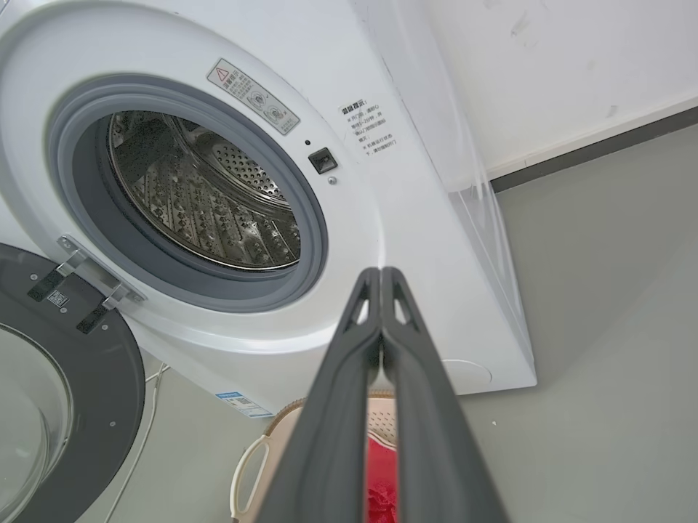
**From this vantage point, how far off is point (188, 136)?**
The camera is 775 millimeters from point (188, 136).

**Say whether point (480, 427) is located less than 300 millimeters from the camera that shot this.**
No

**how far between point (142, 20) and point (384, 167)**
They're about 232 millimeters apart.

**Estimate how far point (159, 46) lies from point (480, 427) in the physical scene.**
It comes to 643 millimeters.

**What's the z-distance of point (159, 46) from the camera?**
Around 312 millimeters.

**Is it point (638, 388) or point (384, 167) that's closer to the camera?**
Point (384, 167) is closest.

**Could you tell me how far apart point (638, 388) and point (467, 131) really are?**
About 537 millimeters.

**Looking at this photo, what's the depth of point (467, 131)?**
About 715 millimeters from the camera.

